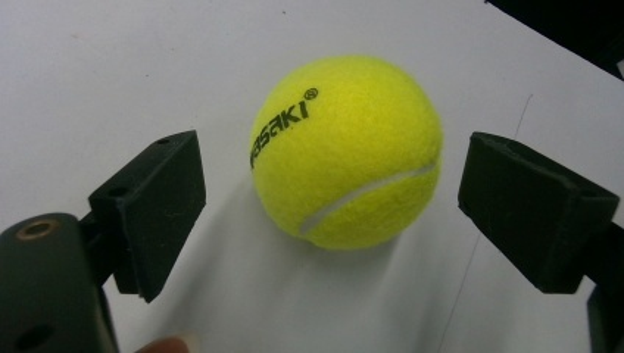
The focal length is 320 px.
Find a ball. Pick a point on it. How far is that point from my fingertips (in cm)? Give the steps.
Where the fingertips would meet: pixel (326, 162), depth: about 10.8 cm
Ball: pixel (346, 150), depth: about 8.3 cm
Forward = object depth - fingertip depth = 8.3 - 10.8 = -2.5 cm
Right of the fingertips: about 0.4 cm
Down from the fingertips: about -0.2 cm
Straight-line distance = sqrt(forward^2 + right^2 + down^2) = sqrt((-2.5)^2 + 0.4^2 + (-0.2)^2) = 2.5 cm
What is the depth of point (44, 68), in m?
0.14
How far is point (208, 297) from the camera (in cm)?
11.9
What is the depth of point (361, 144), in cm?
8.3
